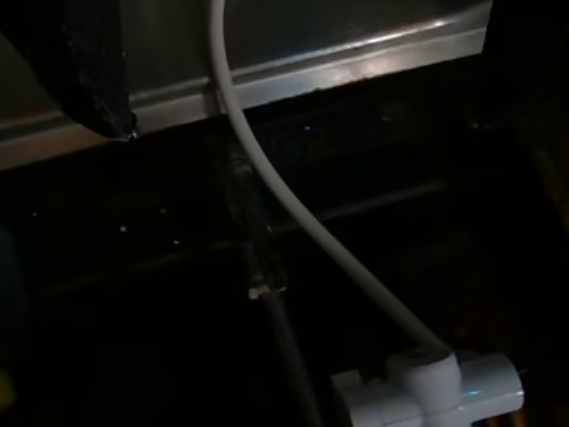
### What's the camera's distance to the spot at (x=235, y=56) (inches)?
I'd say 18.0 inches.

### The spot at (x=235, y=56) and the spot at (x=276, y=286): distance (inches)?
6.6 inches or so.

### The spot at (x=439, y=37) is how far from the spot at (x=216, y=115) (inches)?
approx 7.1 inches

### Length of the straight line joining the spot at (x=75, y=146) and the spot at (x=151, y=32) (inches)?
Best guess: 3.9 inches.

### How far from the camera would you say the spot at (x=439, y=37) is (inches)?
Roughly 19.0 inches.

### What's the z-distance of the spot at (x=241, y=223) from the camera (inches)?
It's 17.7 inches away.

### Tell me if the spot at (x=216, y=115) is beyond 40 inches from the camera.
No.

